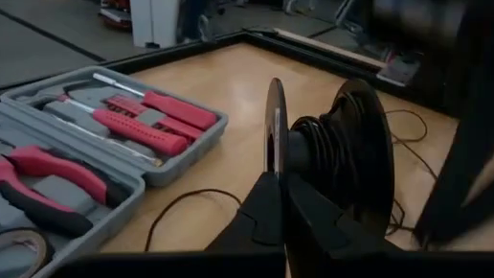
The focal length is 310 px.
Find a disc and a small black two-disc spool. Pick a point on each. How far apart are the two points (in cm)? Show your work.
Disc: pixel (363, 116), depth ≈ 12.7 cm
Small black two-disc spool: pixel (333, 148), depth ≈ 12.9 cm
Offset in the image plane ≈ 1.8 cm
Depth offset = 12.9 - 12.7 = 0.2 cm
Total distance = √(offset in the image plane² + depth offset²) = √(1.8² + 0.2²) = 1.8 cm
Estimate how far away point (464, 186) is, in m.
0.100
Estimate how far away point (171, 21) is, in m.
2.540
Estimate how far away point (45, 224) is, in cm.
20.0
